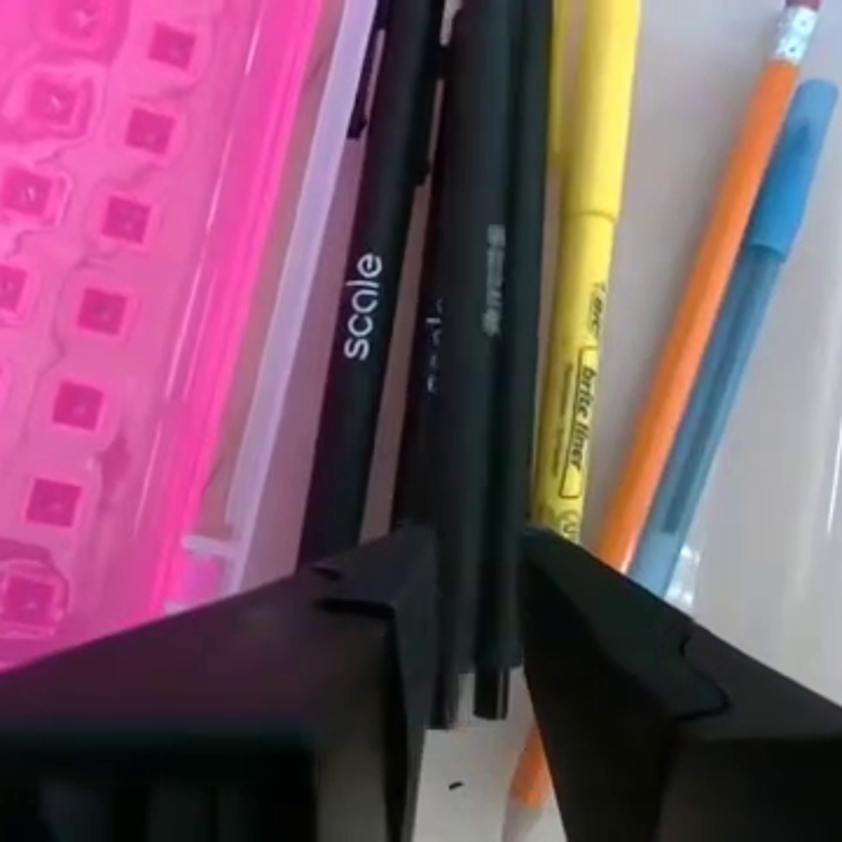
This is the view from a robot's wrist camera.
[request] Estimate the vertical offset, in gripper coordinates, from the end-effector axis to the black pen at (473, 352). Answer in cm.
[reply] For the arm to point straight at the black pen at (473, 352), its up/down shift in gripper coordinates is 2.3 centimetres up.
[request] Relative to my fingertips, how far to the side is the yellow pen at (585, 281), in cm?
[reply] From here, 2.7 centimetres to the right.
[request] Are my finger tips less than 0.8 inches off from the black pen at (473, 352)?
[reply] Nope
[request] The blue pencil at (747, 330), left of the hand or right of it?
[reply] From what I can see, right.
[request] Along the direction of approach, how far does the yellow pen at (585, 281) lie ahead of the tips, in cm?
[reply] 4.2 centimetres from the fingertips.
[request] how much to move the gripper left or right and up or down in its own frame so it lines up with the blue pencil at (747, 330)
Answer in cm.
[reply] To line the gripper up with the blue pencil at (747, 330) in its own frame, it should move 6.3 centimetres to the right and 2.2 centimetres up.
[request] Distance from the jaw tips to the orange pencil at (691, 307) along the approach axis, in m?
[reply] Estimated 0.053 metres.
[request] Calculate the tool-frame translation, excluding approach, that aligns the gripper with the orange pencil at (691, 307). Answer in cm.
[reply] The gripper should go 5.1 centimetres to the right and 2.7 centimetres up.
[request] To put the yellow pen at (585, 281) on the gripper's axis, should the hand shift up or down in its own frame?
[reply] To aim directly at the yellow pen at (585, 281), the end effector must shift, in its own frame, up.
